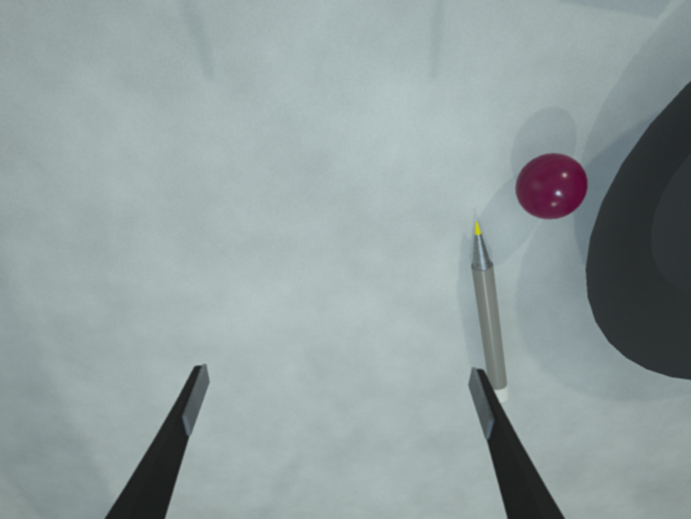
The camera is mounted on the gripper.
Move the end effector until it points at the ball — how far in each direction, sideways and vertical? Roughly is fine.
right by 8 centimeters; up by 4 centimeters
Left or right: which way must the jaws travel to line up with the pen?
right
Tell me which way, left or right, the TCP should go for the spot at pixel (676, 457).
right
Estimate the left/right move needed to align the gripper with the spot at pixel (393, 283). Roughly is fine.
right by 3 centimeters
In the gripper's own frame, where vertically is the spot at pixel (676, 457) compared with the gripper's line of pointing? Roughly is fine.
down by 17 centimeters
Sideways move to line up with the spot at pixel (417, 215), please. Roughly is fine.
right by 4 centimeters
